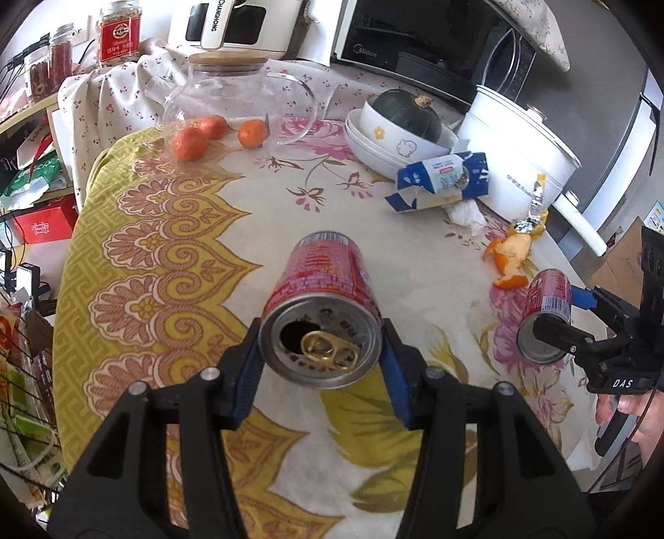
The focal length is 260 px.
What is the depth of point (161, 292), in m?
0.150
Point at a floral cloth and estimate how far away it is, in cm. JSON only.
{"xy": [178, 255], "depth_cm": 17.2}
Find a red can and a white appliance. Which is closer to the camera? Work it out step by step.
Red can: at (321, 298), depth ≈ 9.1 cm
White appliance: at (522, 148), depth ≈ 24.9 cm
Depths: 9.1 < 24.9
Closer to the camera: red can
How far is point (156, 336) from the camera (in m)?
0.131
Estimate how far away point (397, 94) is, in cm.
26.1
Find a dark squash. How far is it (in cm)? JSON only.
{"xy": [404, 109], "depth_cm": 25.5}
